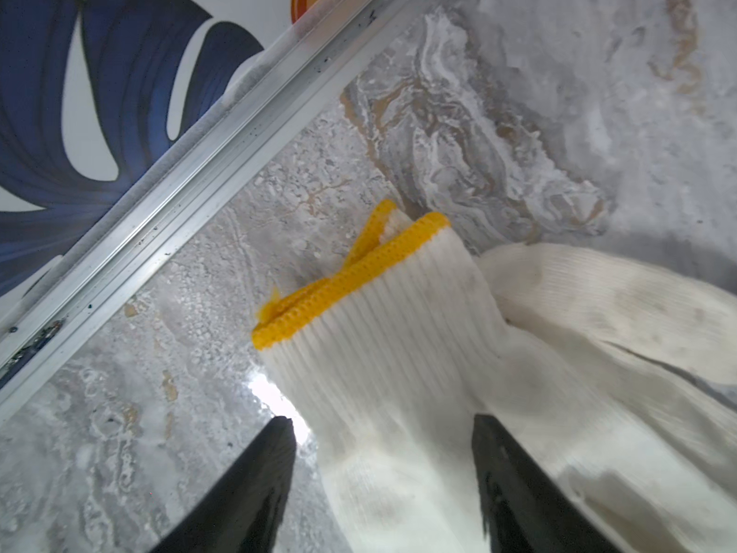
**Question:** alignment move for the cream glove at 393,352?
**Answer:** right: 0.1 inches, up: 0.5 inches

**Question:** if the hand moves 2 inches straight ahead, does it still fall short of the cream glove at 393,352
**Answer:** no

